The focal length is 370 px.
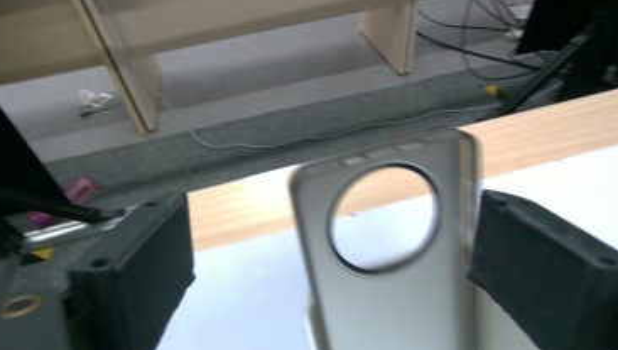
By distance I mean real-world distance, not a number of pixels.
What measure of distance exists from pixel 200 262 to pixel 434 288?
0.20 meters

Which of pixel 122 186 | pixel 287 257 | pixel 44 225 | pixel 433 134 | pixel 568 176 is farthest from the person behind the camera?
pixel 122 186

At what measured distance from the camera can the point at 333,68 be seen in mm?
1870

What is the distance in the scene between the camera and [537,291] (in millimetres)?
77

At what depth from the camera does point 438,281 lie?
17.2 centimetres

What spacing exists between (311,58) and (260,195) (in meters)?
1.72

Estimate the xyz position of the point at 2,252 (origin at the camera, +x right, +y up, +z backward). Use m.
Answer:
(-0.998, -0.253, -1.160)

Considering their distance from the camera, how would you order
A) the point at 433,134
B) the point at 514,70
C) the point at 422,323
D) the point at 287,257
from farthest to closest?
the point at 514,70 > the point at 287,257 > the point at 422,323 > the point at 433,134

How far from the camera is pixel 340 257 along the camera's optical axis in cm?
15.9

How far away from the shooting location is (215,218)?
1.183 feet

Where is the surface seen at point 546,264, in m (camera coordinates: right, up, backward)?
(0.048, -0.018, -0.074)

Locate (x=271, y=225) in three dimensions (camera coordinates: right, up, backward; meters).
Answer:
(-0.036, -0.048, -0.347)

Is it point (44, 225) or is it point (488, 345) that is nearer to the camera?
point (488, 345)

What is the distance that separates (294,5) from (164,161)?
31.77 inches

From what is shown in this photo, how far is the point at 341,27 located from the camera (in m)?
2.20

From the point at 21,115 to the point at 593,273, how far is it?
238.8 cm

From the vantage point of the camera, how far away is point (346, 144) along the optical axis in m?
1.44

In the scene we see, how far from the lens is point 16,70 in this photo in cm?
134.5

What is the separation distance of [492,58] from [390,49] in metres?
0.49

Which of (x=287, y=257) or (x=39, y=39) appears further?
(x=39, y=39)

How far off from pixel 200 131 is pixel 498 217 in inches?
63.77

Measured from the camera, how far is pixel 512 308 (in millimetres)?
85

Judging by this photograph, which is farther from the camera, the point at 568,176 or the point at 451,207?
the point at 568,176
